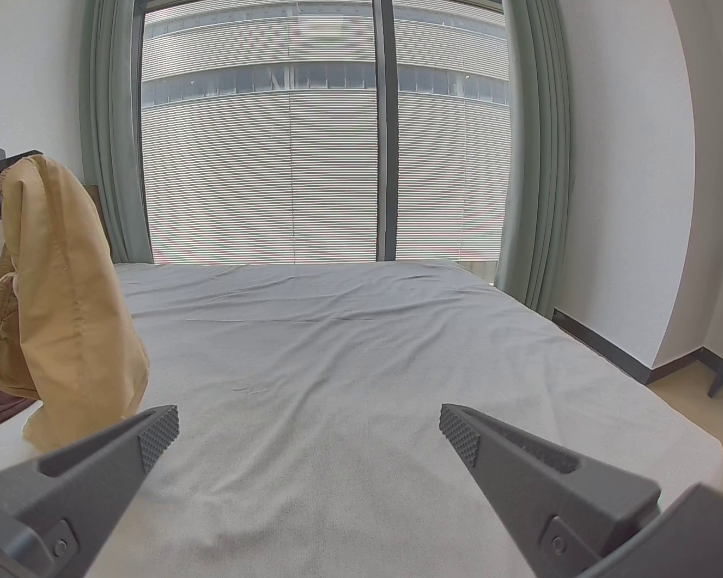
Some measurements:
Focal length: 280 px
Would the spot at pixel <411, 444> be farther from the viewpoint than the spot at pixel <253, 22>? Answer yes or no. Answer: no
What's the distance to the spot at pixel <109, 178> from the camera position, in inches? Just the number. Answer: 41.7
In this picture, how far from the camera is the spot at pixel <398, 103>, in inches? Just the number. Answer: 50.8
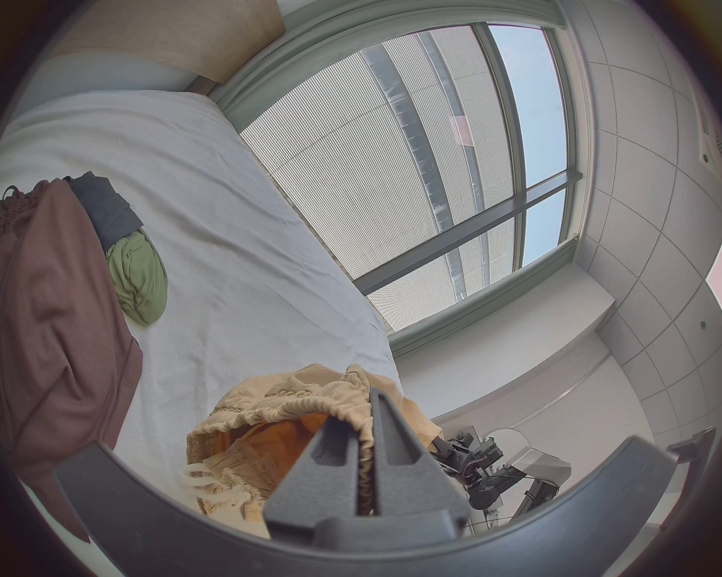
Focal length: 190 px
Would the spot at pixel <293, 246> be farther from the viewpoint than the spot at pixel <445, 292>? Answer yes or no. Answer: no
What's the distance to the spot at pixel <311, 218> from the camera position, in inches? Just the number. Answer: 48.3
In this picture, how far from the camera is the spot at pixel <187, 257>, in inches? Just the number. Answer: 11.8
